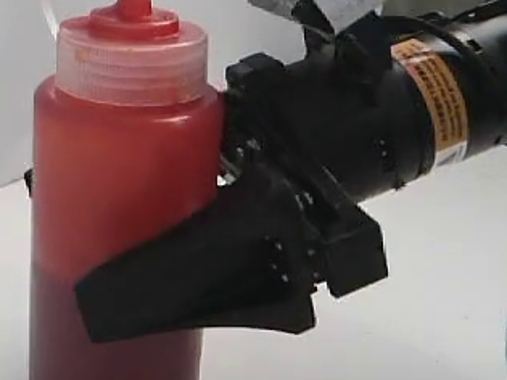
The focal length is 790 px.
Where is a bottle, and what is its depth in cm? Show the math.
Position in the image: (129, 113)
Edge pixels: (32, 197), (209, 200)
Apparent span = sqrt((209 - 32)**2 + (200 - 197)**2) = 177 px
Physical span ~ 6.3 cm
Depth = focal length * physical span / apparent span = 790 * 6.3 / 177 = 28.1 cm
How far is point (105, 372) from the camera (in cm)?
29.0
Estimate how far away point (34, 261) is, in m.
0.292
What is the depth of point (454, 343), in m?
0.414
